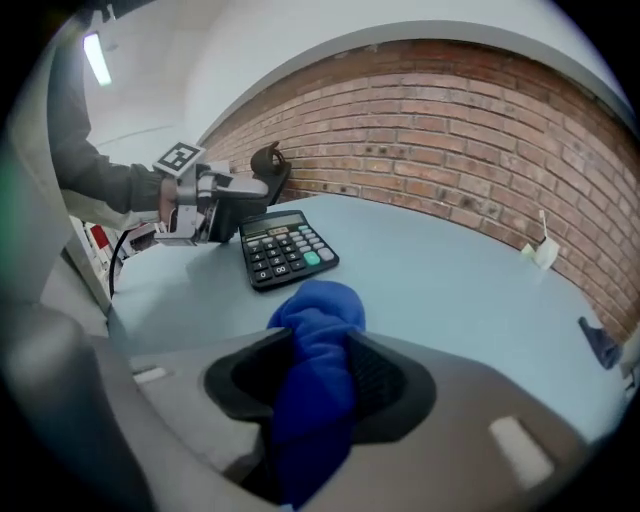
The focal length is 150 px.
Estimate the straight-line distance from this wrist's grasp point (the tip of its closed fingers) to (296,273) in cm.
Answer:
8.3

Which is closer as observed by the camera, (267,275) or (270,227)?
(267,275)

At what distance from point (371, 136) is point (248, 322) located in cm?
70.1

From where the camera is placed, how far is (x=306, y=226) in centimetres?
25.6

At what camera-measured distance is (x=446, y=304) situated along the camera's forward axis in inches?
5.95

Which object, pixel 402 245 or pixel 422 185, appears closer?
pixel 402 245

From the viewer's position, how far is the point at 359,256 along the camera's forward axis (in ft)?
0.789

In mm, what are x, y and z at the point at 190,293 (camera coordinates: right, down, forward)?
(-173, 49, 162)

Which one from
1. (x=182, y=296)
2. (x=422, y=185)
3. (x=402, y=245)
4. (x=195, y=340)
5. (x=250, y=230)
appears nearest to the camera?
(x=195, y=340)

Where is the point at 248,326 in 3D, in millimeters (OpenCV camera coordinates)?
(-71, 68, 132)

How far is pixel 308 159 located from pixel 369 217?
546 mm

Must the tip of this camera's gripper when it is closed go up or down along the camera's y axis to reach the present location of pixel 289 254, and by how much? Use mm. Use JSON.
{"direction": "up", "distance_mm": 56}

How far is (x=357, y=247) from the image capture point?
10.44 inches

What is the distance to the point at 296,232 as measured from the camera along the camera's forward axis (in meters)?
0.239

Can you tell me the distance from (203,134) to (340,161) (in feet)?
6.451

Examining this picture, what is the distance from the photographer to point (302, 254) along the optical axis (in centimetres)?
20.4

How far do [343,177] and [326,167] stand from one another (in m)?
0.109

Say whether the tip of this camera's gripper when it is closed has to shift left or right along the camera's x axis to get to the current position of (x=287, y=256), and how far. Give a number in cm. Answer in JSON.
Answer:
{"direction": "left", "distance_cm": 3.7}

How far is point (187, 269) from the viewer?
0.204 metres

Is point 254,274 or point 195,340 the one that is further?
point 254,274

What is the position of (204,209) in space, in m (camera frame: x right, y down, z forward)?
(-0.182, -0.073, 0.197)

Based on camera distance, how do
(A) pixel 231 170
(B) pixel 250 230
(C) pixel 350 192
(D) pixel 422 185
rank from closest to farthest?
(B) pixel 250 230 < (D) pixel 422 185 < (C) pixel 350 192 < (A) pixel 231 170

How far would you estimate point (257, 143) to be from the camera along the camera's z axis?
91.9 cm

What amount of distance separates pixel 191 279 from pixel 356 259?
0.254 metres

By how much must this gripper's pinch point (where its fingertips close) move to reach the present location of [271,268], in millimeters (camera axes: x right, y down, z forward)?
(-54, -38, 74)

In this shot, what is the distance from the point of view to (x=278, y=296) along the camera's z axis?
16.6cm

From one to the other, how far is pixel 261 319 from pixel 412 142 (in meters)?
0.665
